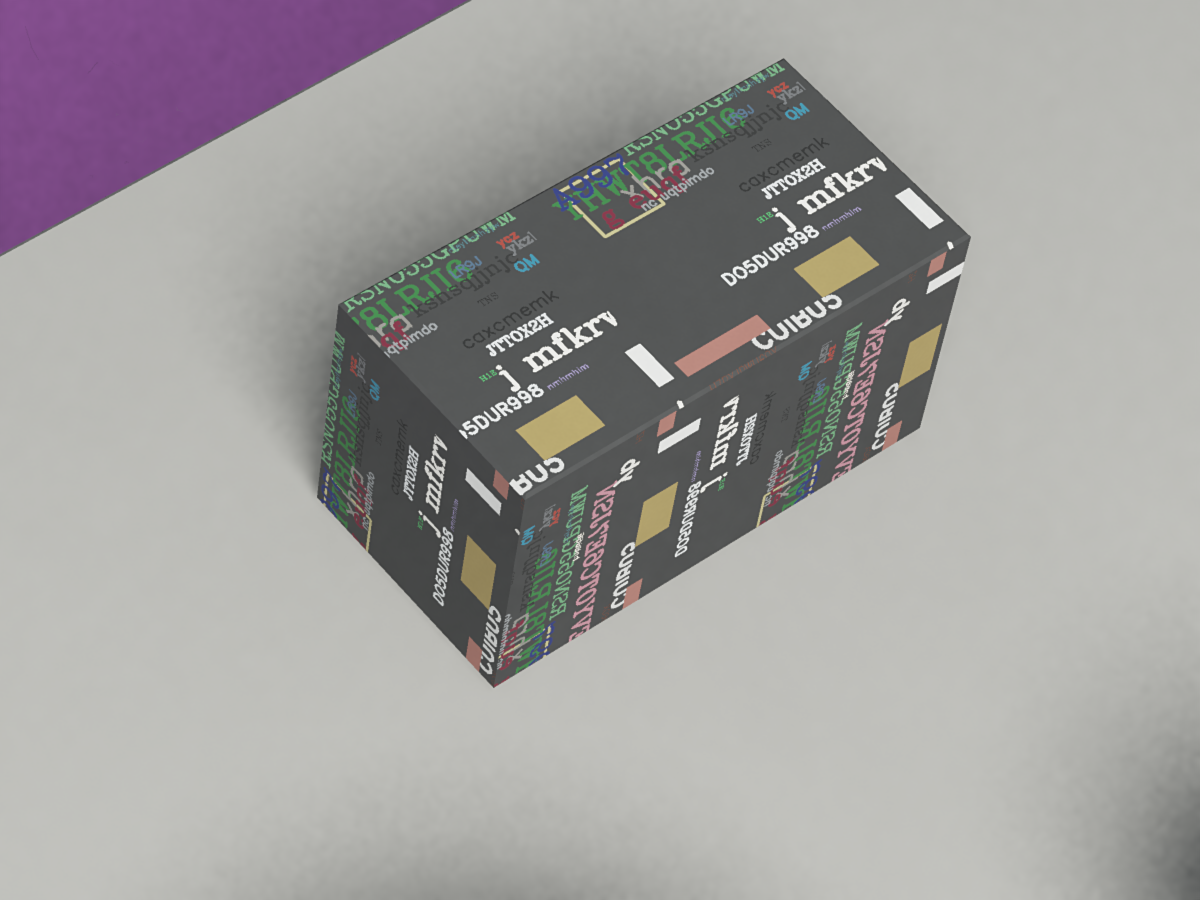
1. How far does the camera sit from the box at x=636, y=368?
1043 mm
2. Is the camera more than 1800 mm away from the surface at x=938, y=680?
no
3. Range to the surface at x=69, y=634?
1070 mm
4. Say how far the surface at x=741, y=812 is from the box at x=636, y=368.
101 mm
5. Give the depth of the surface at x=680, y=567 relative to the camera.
1096 mm
